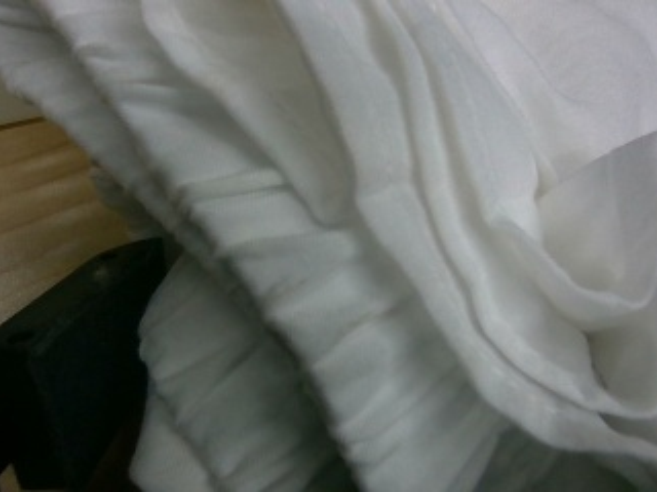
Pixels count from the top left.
### From where this photo was taken, how far away is the surface at column 148, row 87?
6.5 cm.

### Please tell me the depth of the surface at column 280, row 83 as seen from the camera.
6.4 cm.

### Using depth, how far is the surface at column 148, row 87 from the surface at column 245, row 216?
2.4 cm.

### If you measured straight from the surface at column 286, row 474 to the surface at column 161, row 273 with a ruler, what would you get?
4.0 cm.

### From the camera, how far is the surface at column 196, row 411?
6.7 cm.

### What distance separates the surface at column 245, row 216 from the camera?
6.2 cm.

### depth of the surface at column 286, row 474
6.4 cm.

